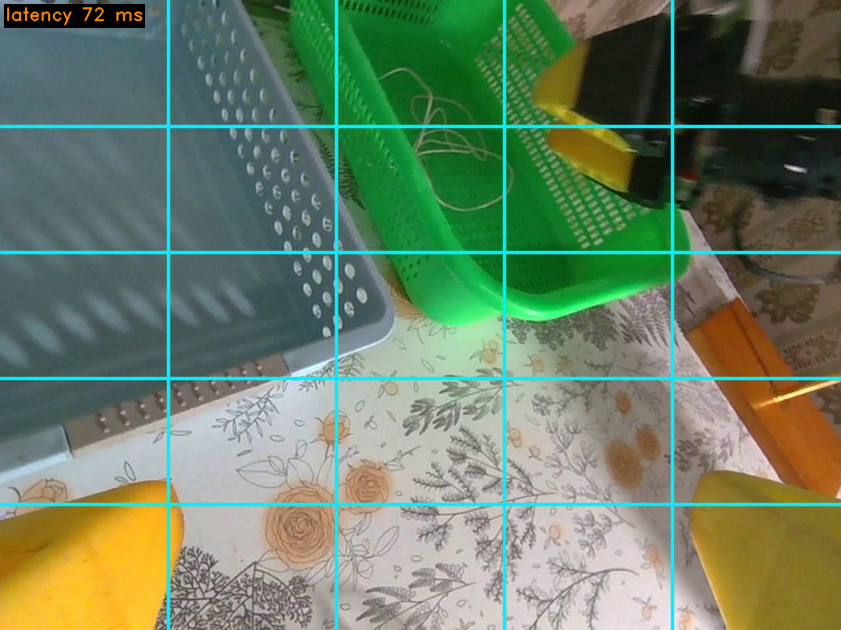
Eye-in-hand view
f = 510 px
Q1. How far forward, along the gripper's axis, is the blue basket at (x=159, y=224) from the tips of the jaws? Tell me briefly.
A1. 22.3 centimetres.

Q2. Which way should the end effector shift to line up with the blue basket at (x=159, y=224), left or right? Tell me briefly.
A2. Going by the photo, left.

